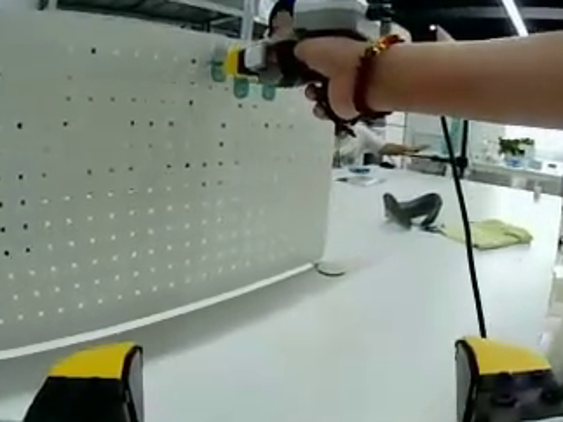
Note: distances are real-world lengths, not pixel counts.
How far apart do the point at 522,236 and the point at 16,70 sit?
3.550 ft

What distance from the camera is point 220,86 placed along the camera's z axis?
456 millimetres

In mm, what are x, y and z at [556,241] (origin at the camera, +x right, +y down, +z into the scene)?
(789, 110, 846)

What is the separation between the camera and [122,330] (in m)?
0.43

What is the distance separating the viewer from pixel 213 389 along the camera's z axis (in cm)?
35.0

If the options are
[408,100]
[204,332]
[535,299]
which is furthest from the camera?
[535,299]

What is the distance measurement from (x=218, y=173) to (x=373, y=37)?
269mm

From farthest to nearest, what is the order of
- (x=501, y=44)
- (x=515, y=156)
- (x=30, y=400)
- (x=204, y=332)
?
1. (x=515, y=156)
2. (x=204, y=332)
3. (x=30, y=400)
4. (x=501, y=44)

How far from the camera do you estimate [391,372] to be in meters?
0.39

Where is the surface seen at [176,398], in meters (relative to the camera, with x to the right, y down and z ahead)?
(-0.105, 0.191, 0.328)

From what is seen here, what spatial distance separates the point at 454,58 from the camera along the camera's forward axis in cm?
22.0

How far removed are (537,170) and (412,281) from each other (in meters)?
3.17

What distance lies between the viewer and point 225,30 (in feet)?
10.22

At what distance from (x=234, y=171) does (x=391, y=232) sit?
0.55 metres

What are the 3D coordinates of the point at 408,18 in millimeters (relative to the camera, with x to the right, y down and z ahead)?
(1955, -2921, 4856)

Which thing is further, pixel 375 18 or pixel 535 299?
pixel 535 299

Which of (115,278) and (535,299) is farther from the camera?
(535,299)

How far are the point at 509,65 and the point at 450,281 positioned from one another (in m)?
0.52

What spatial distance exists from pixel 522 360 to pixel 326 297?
19.46 inches

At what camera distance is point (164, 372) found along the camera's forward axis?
1.199ft

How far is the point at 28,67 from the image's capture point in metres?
0.28

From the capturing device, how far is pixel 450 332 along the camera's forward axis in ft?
1.52

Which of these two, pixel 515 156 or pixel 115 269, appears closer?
pixel 115 269
